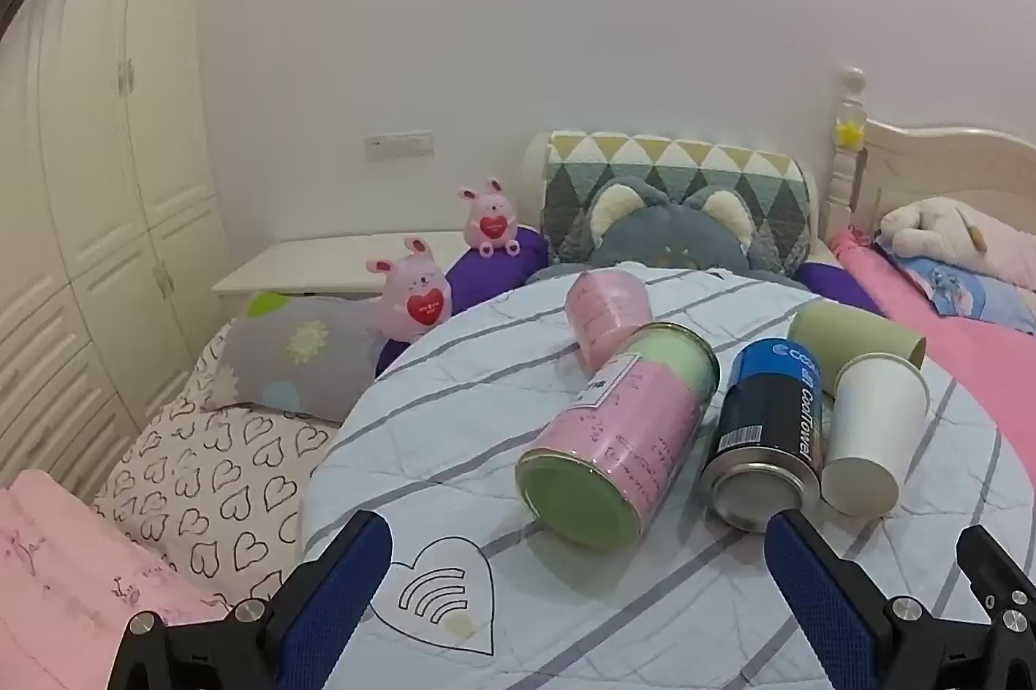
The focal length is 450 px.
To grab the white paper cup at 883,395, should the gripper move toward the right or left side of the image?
right

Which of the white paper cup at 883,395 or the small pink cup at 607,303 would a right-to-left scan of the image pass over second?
the small pink cup

